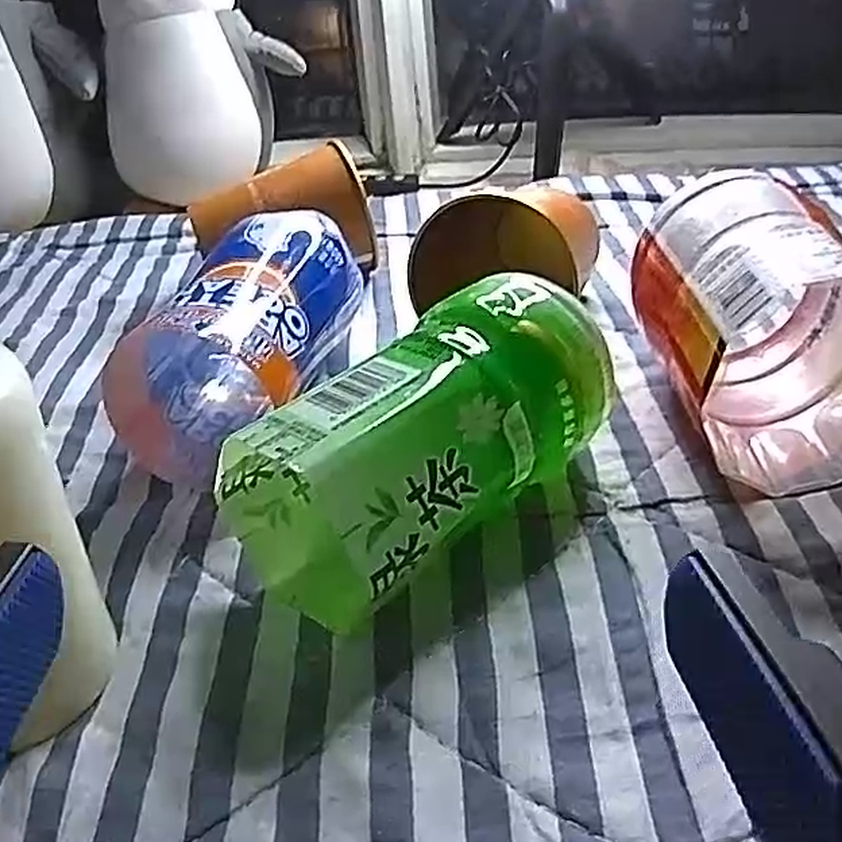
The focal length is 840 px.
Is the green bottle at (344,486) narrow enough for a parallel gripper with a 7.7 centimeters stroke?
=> Yes.
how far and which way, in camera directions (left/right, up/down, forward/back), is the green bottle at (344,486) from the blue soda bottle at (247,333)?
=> 3.4 centimeters right, 3.6 centimeters down, 7.7 centimeters back.
